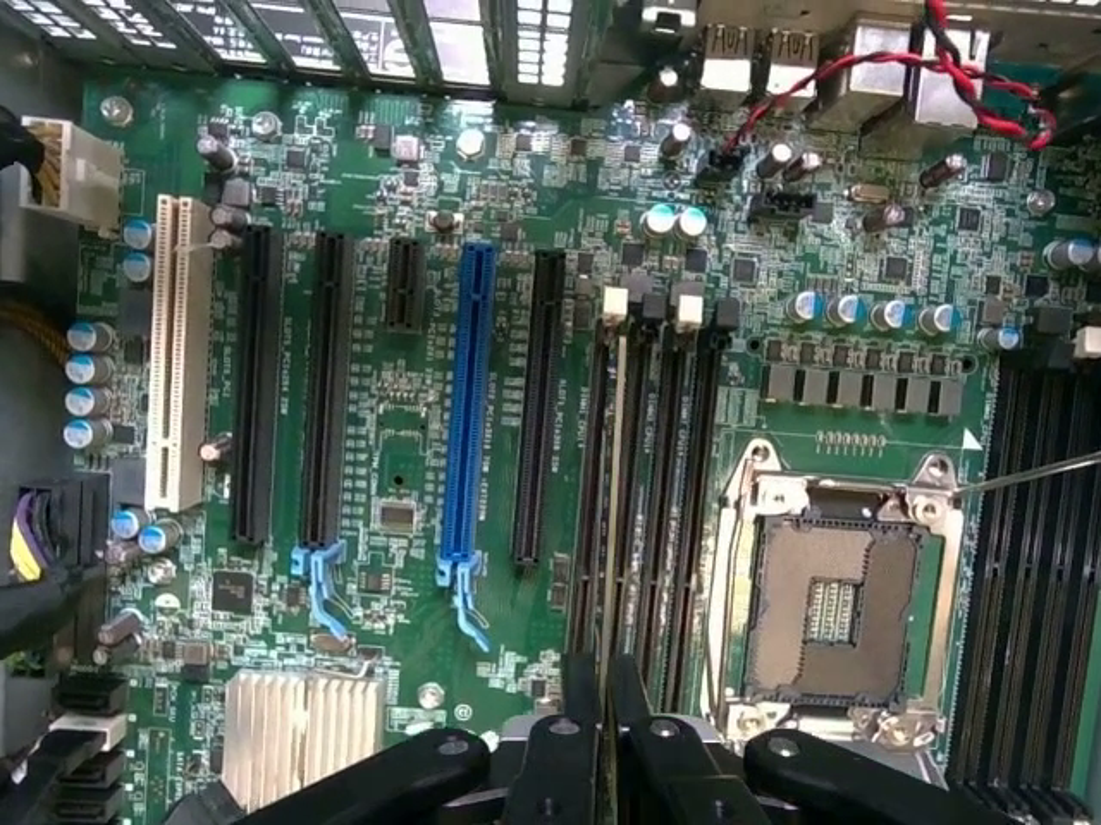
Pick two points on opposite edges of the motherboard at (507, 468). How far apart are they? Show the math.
Real span ≈ 26.3 cm
Edges: (74, 446), (955, 491)
Apparent span = √((955 - 74)² + (491 - 446)²) = 882 px
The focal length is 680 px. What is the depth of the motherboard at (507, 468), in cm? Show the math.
Distance = focal length · real span / apparent span = 680 · 26.3 / 882 = 20.3 cm
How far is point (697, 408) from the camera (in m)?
0.20
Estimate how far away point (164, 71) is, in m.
0.19
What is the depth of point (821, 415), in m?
0.21
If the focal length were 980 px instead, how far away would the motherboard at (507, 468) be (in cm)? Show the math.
Distance = focal length · real span / apparent span = 980 · 26.3 / 882 = 29.2 cm
